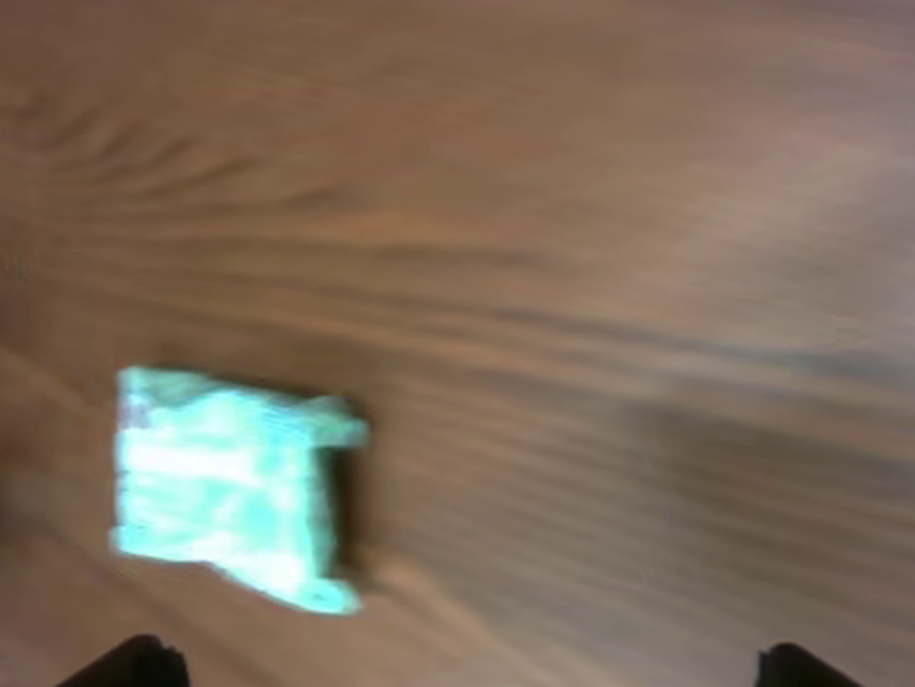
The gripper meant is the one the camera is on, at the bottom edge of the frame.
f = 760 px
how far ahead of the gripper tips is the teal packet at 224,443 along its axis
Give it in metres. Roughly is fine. 0.17 metres forward.
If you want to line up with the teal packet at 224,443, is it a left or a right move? From what I can see, left.
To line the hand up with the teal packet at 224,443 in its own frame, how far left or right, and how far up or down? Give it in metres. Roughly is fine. It's 0.10 metres left and 0.06 metres down in the gripper's frame.
